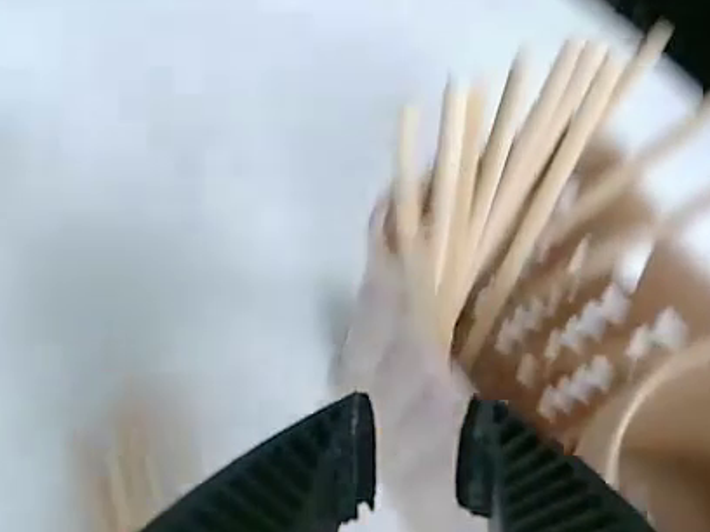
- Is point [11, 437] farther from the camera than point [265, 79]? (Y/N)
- N.
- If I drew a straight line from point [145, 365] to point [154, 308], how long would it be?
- Approximately 0.024 metres.
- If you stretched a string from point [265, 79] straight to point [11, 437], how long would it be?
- Approximately 0.188 metres.
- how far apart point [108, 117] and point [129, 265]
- Approximately 0.071 metres.
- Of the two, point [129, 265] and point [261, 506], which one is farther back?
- Point [129, 265].
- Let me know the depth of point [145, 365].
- Approximately 0.319 metres.
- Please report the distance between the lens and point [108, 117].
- Approximately 0.358 metres.
